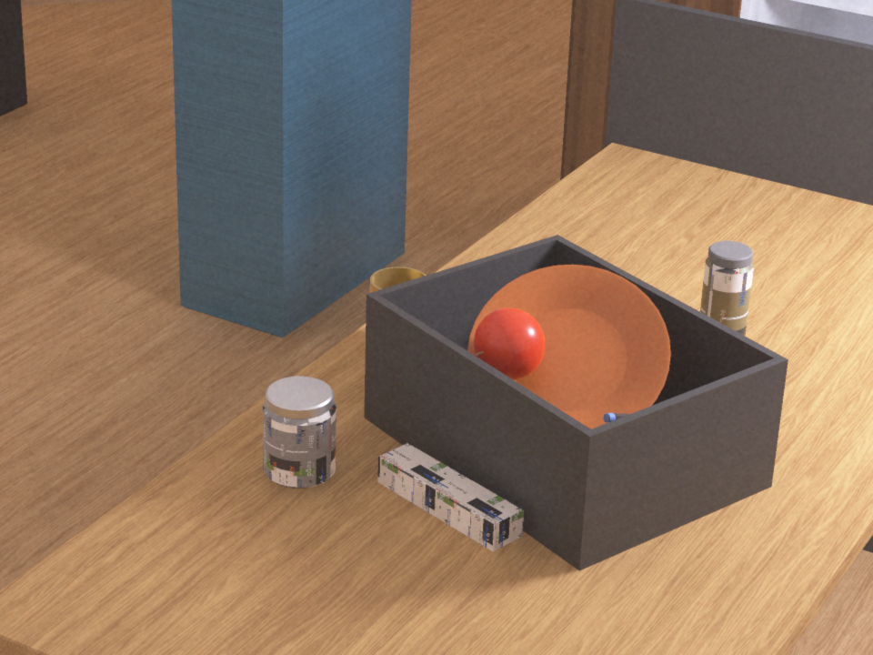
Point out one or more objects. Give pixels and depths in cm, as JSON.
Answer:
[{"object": "box", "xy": [451, 497], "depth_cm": 222.5}]

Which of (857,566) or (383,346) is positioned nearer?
(383,346)

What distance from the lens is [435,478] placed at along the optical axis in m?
2.26

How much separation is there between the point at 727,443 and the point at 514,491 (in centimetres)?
24.7

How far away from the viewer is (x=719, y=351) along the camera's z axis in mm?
2328

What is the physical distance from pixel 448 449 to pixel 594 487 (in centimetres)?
24.3

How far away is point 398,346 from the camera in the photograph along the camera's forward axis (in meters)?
2.34

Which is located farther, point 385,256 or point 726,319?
point 385,256

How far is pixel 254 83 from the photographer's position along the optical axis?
145.56 inches

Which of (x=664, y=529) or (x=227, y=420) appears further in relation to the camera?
(x=227, y=420)

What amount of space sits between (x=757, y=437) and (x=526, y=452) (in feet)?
0.93

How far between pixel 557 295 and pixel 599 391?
13.5 cm

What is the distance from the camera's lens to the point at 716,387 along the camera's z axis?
219.3 cm

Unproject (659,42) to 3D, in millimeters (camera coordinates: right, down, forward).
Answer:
(352, -450, 3142)

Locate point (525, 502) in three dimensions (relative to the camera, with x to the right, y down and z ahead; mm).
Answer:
(99, 195, 2216)

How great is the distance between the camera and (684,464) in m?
2.21

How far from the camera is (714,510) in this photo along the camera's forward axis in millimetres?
2281

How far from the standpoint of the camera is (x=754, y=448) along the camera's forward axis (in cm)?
228.2
